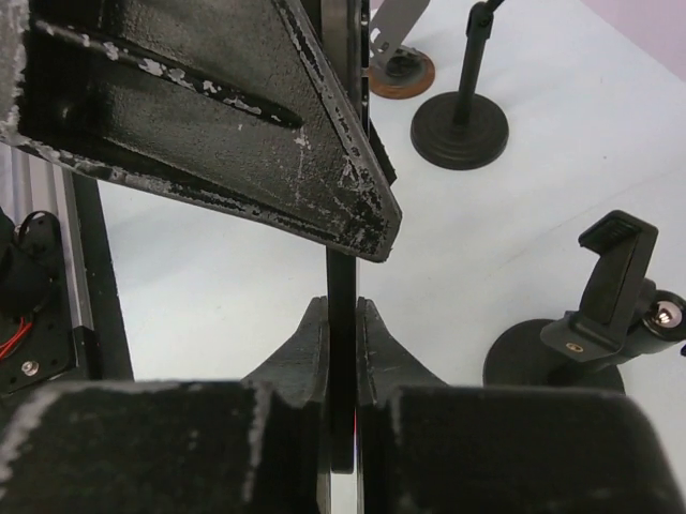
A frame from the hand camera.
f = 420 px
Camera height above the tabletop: 384 mm
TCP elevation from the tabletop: 244 mm
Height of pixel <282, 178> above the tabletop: 313 mm
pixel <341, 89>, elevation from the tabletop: 324 mm
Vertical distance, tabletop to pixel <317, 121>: 321 mm
